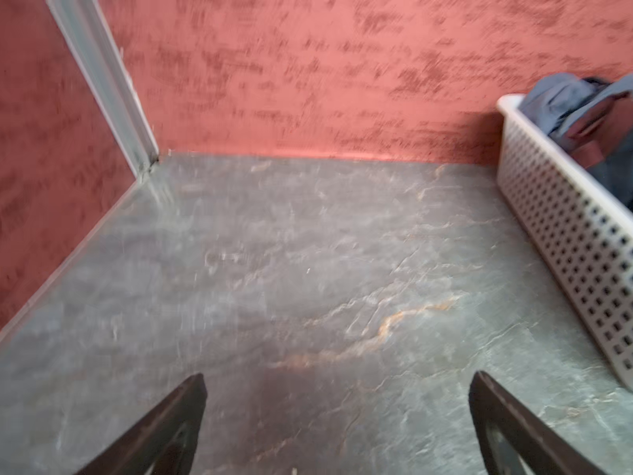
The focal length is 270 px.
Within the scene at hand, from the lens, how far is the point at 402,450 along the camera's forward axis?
0.171 m

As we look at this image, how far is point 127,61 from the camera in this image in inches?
15.23

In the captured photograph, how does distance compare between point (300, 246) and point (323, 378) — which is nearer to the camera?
point (323, 378)

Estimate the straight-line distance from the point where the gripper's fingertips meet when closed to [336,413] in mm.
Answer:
112

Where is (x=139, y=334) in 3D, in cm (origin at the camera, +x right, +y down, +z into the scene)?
(-14.1, 7.3, 22.8)

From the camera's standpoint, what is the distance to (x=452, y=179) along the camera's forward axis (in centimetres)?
38.5

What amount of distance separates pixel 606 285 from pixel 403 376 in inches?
6.77

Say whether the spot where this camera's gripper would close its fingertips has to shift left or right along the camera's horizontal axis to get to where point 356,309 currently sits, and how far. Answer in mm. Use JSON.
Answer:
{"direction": "right", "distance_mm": 30}

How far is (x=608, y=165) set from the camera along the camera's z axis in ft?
0.643

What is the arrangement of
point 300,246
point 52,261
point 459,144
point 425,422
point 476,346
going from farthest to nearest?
1. point 459,144
2. point 52,261
3. point 300,246
4. point 476,346
5. point 425,422

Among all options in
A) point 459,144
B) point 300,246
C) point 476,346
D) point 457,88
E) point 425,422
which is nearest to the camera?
point 425,422

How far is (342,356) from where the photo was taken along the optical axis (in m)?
0.213

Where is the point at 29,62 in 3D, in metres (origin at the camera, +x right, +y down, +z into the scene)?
(-0.299, -0.172, 0.302)

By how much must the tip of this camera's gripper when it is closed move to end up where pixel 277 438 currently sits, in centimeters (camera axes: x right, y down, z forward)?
(-3.3, 7.4, 8.3)

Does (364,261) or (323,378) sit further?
(364,261)

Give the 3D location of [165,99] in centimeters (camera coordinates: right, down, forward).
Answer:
(-22.3, -19.3, 41.5)

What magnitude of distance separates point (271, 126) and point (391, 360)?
0.362 meters

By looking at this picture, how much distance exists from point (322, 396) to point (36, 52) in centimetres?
43.8

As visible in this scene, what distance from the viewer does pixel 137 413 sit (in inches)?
7.52

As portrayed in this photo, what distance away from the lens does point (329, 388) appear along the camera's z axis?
0.197 metres

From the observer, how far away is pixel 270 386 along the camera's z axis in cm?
19.9

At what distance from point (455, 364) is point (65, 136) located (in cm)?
47.8

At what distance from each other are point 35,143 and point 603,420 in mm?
567

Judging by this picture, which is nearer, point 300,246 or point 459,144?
point 300,246

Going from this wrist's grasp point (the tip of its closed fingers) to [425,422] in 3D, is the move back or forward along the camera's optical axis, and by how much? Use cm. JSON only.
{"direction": "forward", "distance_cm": 8.5}

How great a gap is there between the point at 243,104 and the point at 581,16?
46.2 cm

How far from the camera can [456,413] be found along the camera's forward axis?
0.601 ft
